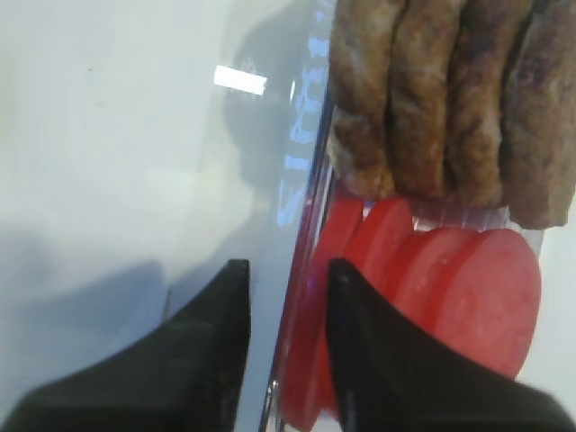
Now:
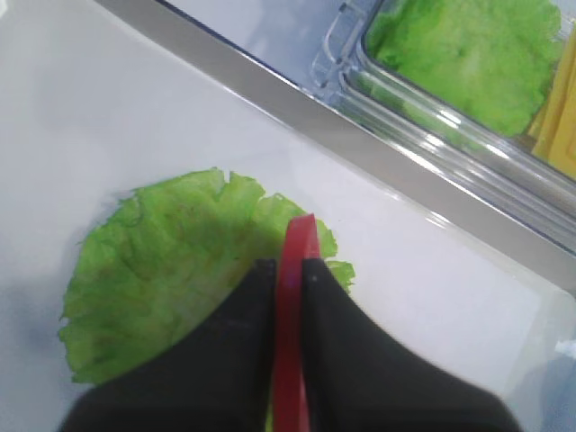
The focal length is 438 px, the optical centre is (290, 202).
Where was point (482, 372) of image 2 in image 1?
[188, 47]
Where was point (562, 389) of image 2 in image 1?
[301, 44]
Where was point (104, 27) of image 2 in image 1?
out of view
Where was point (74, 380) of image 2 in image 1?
out of view
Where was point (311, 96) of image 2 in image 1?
out of view
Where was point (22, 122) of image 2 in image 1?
out of view
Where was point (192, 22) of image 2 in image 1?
out of view
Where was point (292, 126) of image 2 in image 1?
out of view
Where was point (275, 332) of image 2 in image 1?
on the gripper
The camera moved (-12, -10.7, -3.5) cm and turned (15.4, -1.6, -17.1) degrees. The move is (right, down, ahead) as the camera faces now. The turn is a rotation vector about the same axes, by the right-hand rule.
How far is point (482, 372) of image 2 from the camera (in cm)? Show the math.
Same point in image 1: (188, 47)
Lens distortion: small
Without the rotation = (188, 47) rotated by (-15.4, 1.6, 17.1) degrees = (236, 150)
Parallax in x = 236 − 482 = -246 px
Pixels from centre = 236 − 290 = -54 px
Depth = (focal length × move right − pixels from centre × move ahead) ÷ parallax = (438 × (-12) − (-54) × (-3.5)) ÷ (-246) = (-5256 − 189) ÷ (-246) = -5445 ÷ (-246) = 22.1 cm
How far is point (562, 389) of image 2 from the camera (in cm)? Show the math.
Same point in image 1: (301, 44)
Lens distortion: small
Without the rotation = (301, 44) rotated by (-15.4, 1.6, 17.1) degrees = (339, 177)
Parallax in x = 339 − 562 = -223 px
Pixels from centre = 339 − 290 = 49 px
Depth = (focal length × move right − pixels from centre × move ahead) ÷ parallax = (438 × (-12) − 49 × (-3.5)) ÷ (-223) = (-5256 − (-171.5)) ÷ (-223) = -5084.5 ÷ (-223) = 22.8 cm
